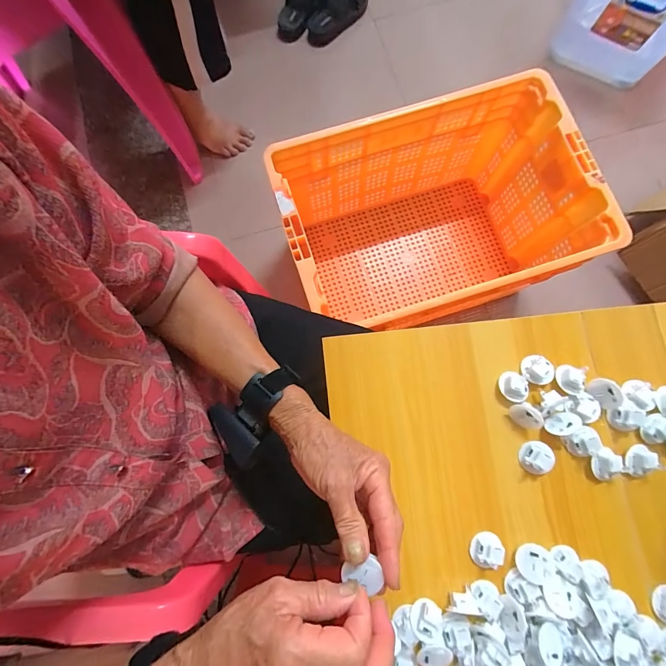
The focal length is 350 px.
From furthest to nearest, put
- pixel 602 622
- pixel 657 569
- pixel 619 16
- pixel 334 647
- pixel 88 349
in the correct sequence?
pixel 619 16
pixel 657 569
pixel 602 622
pixel 88 349
pixel 334 647

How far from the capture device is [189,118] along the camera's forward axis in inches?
37.04

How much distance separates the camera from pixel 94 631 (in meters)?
0.337

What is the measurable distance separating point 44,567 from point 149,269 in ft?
0.799

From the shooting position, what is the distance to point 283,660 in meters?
0.209

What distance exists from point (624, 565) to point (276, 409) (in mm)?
385

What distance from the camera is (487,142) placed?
838 millimetres

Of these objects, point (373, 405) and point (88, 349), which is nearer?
point (88, 349)

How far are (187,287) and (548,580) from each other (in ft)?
1.467

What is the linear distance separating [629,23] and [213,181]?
3.879ft

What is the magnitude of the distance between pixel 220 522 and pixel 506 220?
2.965ft

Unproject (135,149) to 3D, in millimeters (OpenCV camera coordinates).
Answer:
(-601, -559, 1056)

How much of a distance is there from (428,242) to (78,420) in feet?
2.903

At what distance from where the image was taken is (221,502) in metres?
0.419

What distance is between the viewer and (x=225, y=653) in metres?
0.226

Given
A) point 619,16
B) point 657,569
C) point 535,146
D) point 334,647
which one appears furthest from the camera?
point 619,16

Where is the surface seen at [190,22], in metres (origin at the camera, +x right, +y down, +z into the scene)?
(-0.288, -0.630, 0.703)

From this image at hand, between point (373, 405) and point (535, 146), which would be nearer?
point (373, 405)

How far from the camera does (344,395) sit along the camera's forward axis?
0.388 m

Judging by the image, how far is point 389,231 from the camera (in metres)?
0.961

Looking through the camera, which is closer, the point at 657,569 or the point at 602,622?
the point at 602,622

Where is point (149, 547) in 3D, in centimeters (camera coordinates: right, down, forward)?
(-20.6, 24.1, 38.9)

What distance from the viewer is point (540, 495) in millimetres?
360
